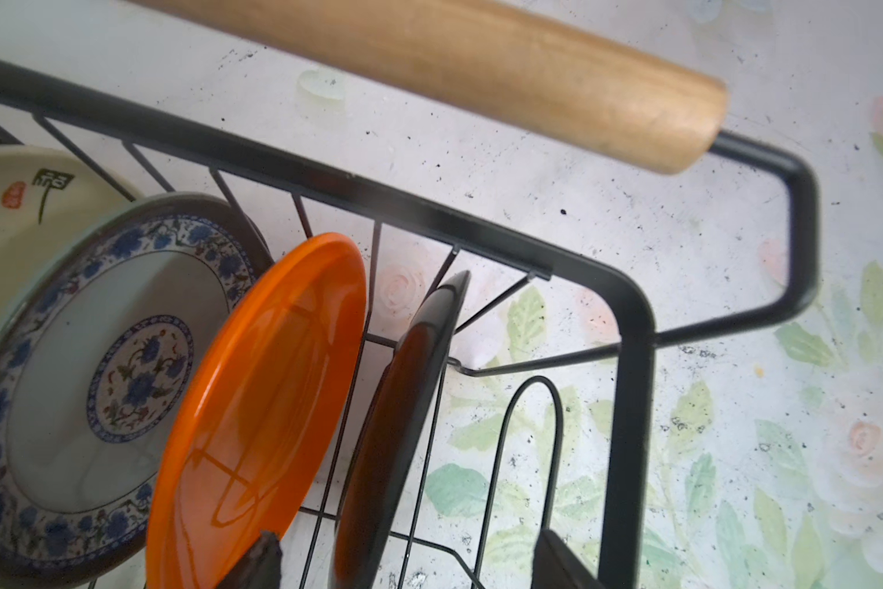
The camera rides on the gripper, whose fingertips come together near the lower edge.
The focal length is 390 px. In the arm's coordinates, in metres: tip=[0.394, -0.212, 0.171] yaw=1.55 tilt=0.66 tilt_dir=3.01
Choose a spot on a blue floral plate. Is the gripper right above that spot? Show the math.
Blue floral plate: pixel (96, 385)
Where the gripper would land: (382, 470)
Error right in the picture ≈ -0.110 m
Error up in the picture ≈ 0.043 m
Picture right, in the arm's axes = (cos(yaw), sin(yaw)) = (cos(1.55), sin(1.55)) = (0.021, 1.000)
Picture up, in the arm's axes = (-sin(yaw), cos(yaw)) = (-1.000, 0.021)
Move = error right · picture right + error up · picture up = -0.110 · (0.021, 1.000) + 0.043 · (-1.000, 0.021) = (-0.045, -0.109) m
Target = tip + move = (0.394, -0.212) + (-0.045, -0.109) = (0.349, -0.321) m
Length of the move = √((-0.045)² + (-0.109)²) = 0.118 m
Lined up (within 0.02 m)? 0.118 ≥ 0.02, so no
